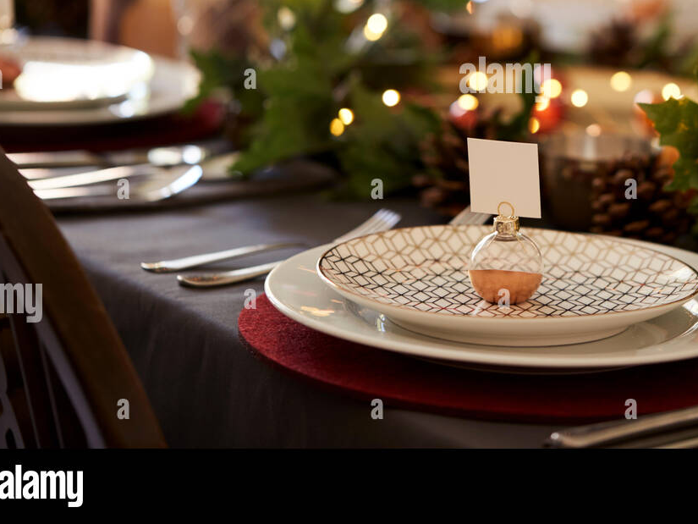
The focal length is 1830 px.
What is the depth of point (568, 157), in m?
1.168
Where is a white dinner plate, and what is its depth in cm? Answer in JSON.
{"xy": [590, 355], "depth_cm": 90.7}
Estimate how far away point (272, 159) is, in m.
1.297
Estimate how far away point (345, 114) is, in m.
1.322
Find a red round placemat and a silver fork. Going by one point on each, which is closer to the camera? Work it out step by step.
Red round placemat: pixel (515, 387), depth: about 91.7 cm
Silver fork: pixel (264, 268), depth: about 107.5 cm
Comparison: 91.7 < 107.5
Closer to the camera: red round placemat
